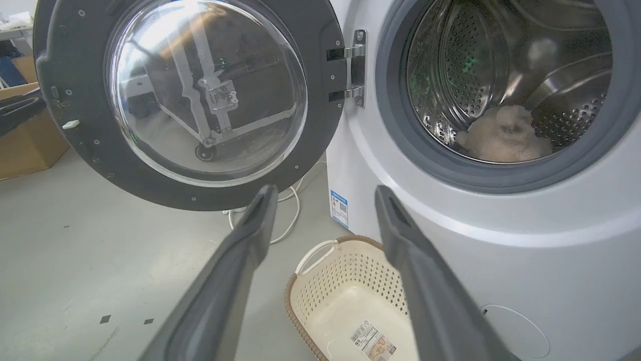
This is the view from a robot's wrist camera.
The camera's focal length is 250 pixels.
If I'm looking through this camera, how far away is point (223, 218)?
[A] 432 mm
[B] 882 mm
B

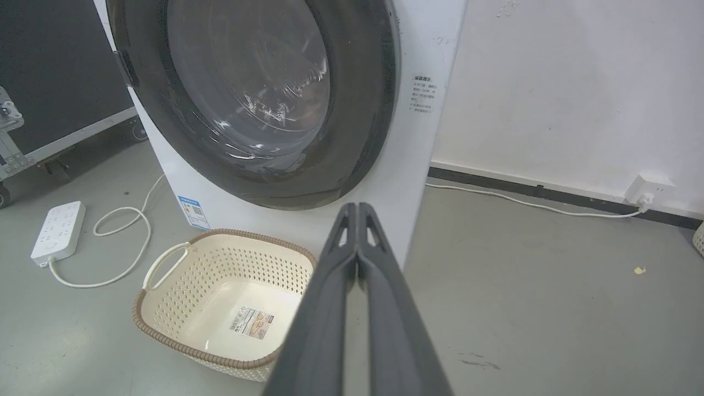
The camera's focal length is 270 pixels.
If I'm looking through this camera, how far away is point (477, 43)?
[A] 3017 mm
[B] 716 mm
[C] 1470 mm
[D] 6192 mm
B

